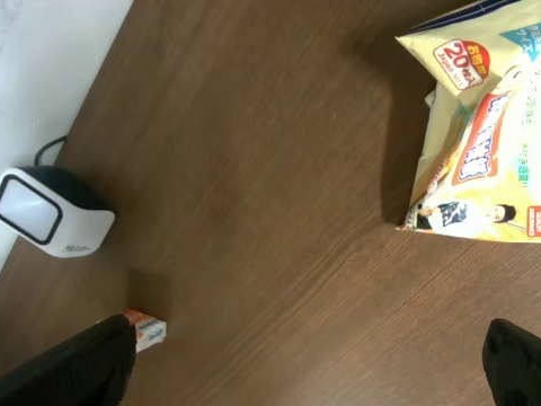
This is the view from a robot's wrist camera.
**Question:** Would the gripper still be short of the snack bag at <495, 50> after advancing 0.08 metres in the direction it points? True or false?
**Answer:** True

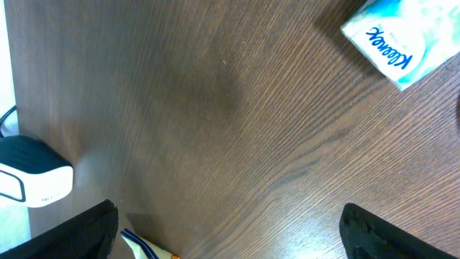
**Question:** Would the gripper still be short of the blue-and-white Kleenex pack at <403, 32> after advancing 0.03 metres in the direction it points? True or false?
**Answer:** True

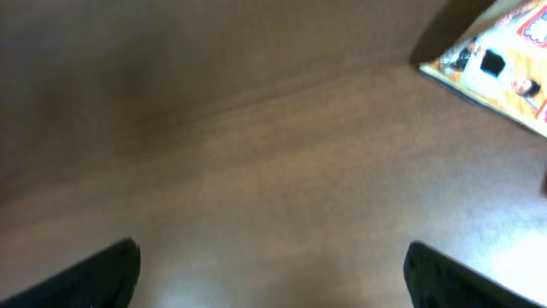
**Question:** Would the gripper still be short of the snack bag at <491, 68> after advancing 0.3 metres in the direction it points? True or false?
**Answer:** False

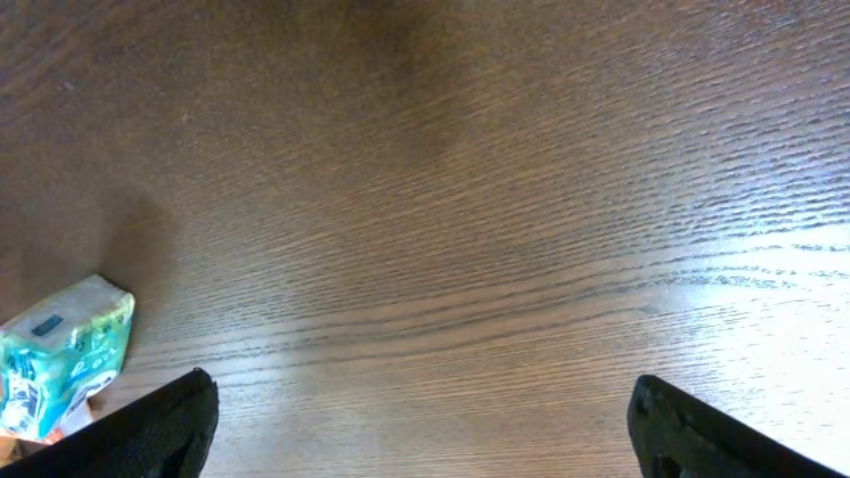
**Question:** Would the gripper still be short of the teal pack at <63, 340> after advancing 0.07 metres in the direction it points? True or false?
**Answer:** True

